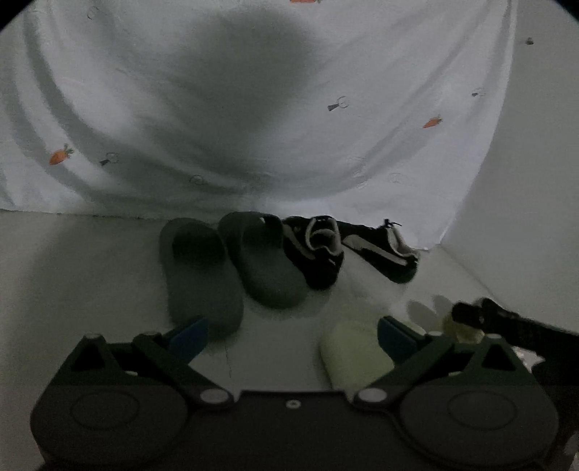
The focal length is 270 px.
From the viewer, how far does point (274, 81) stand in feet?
1.46

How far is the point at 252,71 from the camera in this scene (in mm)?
418

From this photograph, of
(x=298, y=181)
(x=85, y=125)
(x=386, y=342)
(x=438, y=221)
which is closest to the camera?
(x=386, y=342)

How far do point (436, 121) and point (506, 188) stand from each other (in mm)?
312

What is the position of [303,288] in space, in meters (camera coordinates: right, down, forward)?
(0.011, 0.057, 0.416)

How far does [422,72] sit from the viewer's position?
49.9 cm

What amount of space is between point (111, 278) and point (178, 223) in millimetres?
153

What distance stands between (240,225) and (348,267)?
240 mm

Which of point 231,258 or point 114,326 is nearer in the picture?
point 114,326

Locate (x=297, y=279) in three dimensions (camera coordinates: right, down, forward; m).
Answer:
(0.003, 0.044, 0.425)

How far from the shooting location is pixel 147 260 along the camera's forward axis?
1.314 feet

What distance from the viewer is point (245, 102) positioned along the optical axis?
17.93 inches

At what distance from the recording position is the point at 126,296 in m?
0.32

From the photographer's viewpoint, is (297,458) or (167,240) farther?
(167,240)

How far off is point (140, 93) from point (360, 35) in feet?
1.49

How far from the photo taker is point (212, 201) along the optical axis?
0.56 metres

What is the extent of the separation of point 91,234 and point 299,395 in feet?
1.71

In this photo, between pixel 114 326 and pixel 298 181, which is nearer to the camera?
pixel 114 326

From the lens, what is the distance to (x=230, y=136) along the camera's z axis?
49.0cm

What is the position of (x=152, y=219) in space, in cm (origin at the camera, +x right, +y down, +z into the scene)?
(-30.2, -6.7, 50.7)

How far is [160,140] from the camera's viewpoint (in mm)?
444

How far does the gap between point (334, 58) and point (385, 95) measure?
15.5cm

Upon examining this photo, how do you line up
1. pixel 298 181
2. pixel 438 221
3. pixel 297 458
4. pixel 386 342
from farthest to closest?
pixel 438 221, pixel 298 181, pixel 386 342, pixel 297 458
